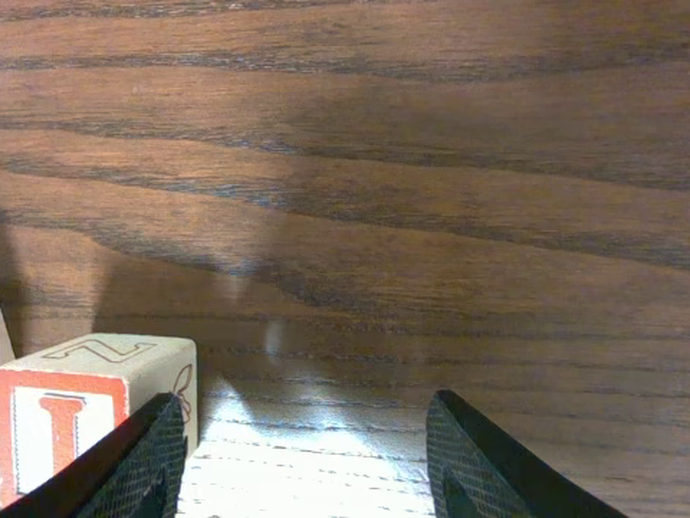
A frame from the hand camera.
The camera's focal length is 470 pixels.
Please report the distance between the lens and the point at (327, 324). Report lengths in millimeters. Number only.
108
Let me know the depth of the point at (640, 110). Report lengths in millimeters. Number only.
98
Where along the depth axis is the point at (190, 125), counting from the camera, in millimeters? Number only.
108
